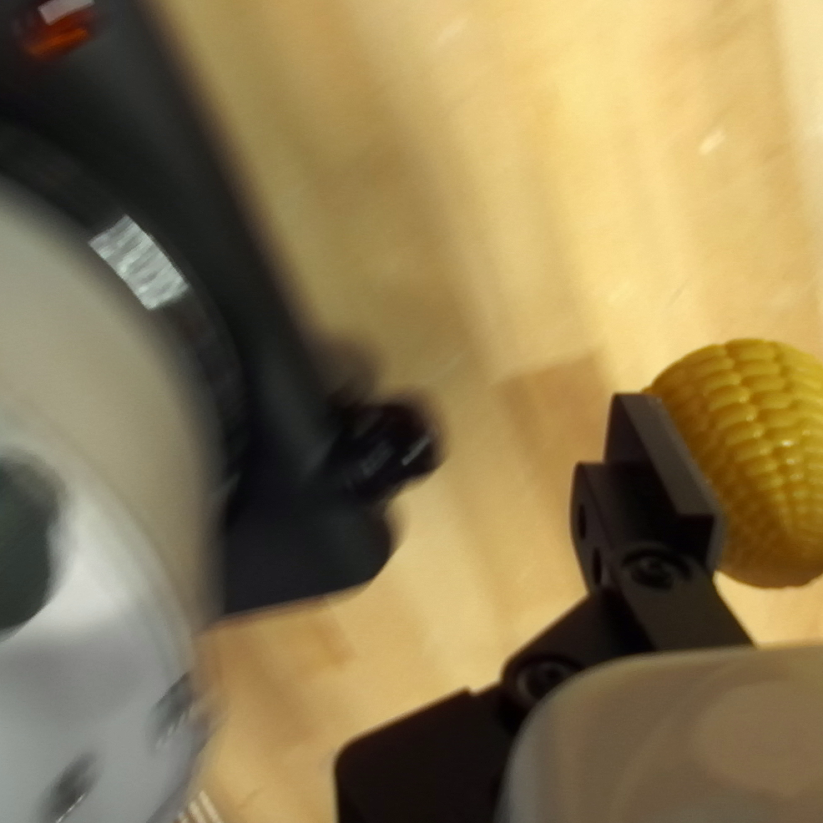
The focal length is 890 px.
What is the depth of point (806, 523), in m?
0.140
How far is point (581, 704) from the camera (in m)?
0.076
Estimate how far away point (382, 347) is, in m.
0.299
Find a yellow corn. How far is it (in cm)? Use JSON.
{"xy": [773, 451], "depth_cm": 14.3}
